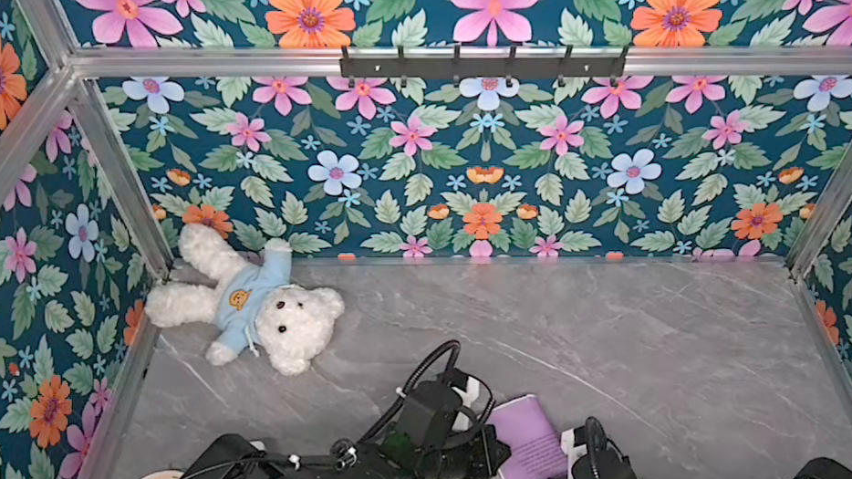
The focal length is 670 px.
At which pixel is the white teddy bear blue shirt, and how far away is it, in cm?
(253, 302), 105.5 cm
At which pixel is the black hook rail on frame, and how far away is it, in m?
(401, 67), 0.932 m
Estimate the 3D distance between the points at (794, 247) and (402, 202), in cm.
72.7
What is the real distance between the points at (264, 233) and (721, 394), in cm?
82.7
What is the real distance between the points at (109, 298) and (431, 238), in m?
0.556
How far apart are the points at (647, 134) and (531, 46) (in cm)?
24.9
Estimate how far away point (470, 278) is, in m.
1.214
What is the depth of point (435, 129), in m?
1.056
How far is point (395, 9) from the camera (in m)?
0.902
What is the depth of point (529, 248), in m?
1.246
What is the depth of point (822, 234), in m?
1.191
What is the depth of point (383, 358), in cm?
107.4
